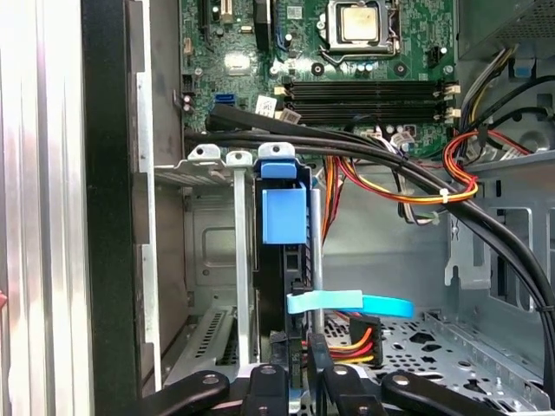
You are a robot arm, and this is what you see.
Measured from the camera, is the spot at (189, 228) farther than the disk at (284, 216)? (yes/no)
Yes
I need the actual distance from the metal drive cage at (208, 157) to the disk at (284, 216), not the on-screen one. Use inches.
1.8 inches
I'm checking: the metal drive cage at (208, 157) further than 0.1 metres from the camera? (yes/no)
Yes
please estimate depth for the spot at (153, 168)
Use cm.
15.2 centimetres
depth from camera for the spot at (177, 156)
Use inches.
11.1 inches
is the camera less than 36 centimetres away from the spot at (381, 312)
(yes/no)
Yes
